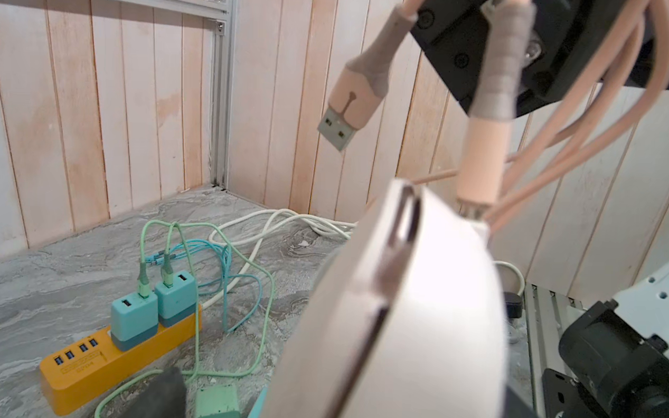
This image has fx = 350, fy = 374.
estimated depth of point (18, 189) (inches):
21
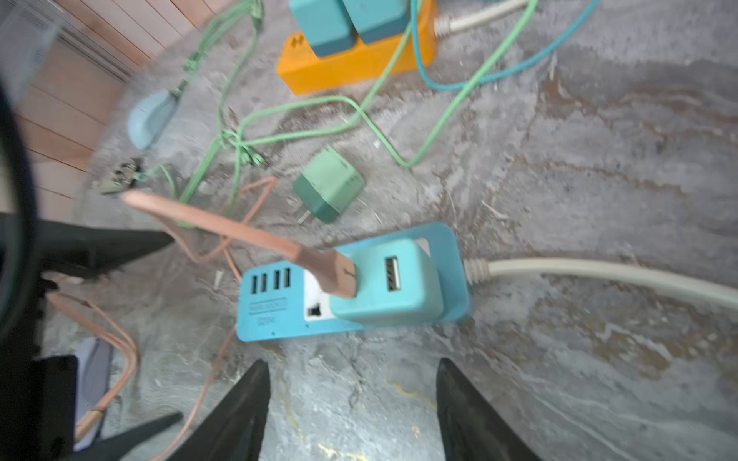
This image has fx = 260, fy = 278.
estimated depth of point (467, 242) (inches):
6
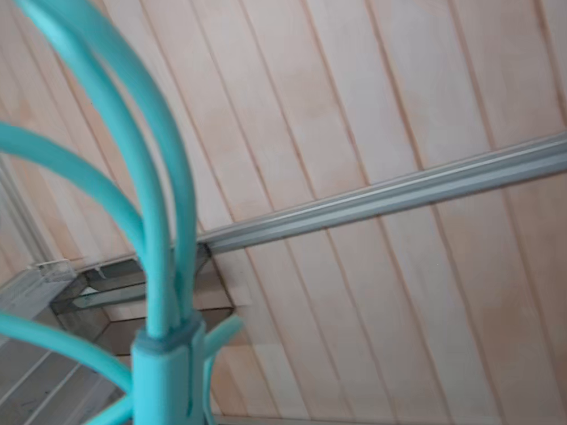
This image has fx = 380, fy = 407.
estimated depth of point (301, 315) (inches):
28
